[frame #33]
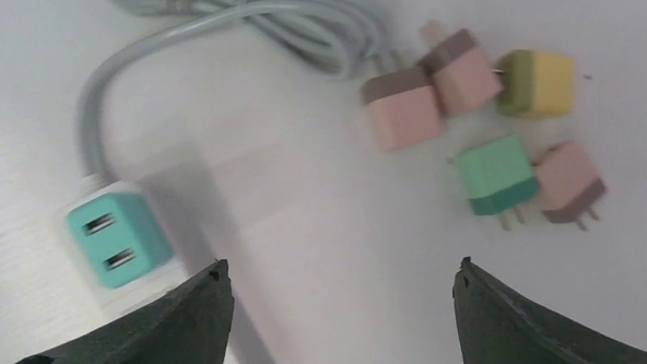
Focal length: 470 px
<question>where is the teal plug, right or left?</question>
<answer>left</answer>
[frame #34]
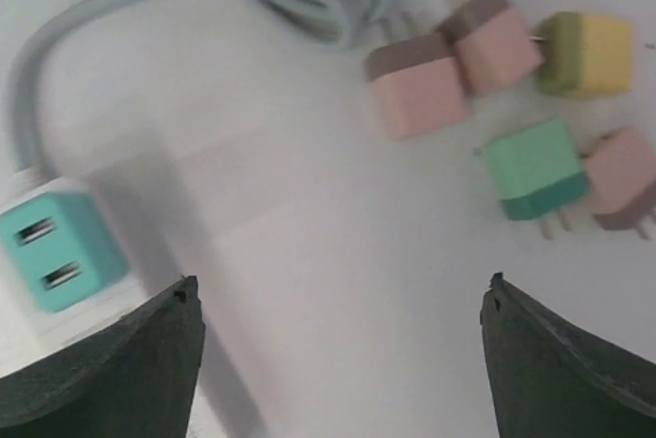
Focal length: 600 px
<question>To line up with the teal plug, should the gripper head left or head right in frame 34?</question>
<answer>left</answer>
